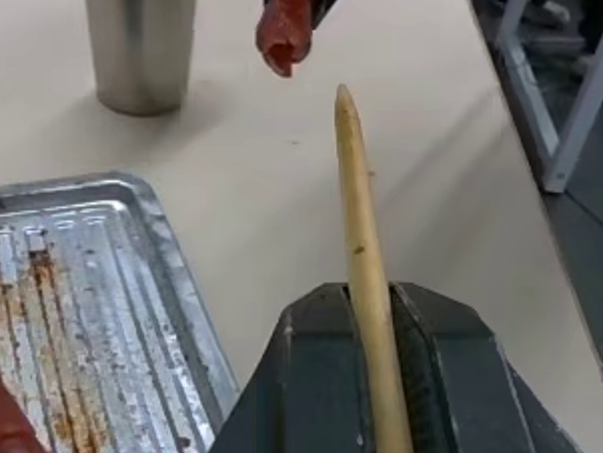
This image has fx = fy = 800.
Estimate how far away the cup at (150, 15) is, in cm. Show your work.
Physical span ≈ 5.1 cm
Endpoints: (87, 15), (193, 15)
Span in the image = 193 - 87 = 106 px
Distance = focal length × physical span / span in the image = 800 × 5.1 / 106 = 38.5 cm
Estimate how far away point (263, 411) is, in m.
0.07
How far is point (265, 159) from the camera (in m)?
0.40
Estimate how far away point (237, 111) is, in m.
0.43
